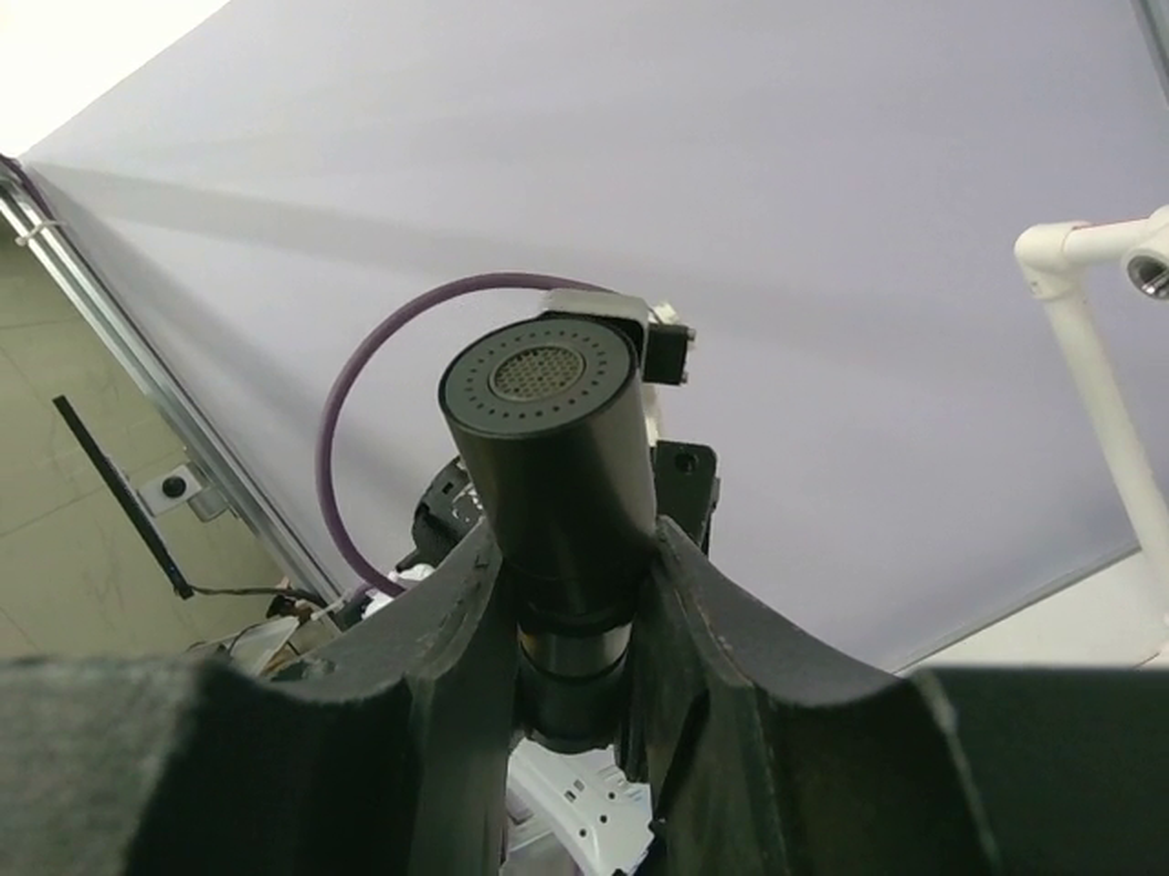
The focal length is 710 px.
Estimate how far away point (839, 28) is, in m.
0.664
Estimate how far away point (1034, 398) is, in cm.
75.0
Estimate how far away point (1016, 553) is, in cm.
79.3
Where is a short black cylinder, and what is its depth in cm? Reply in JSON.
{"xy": [541, 396], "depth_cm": 9.8}
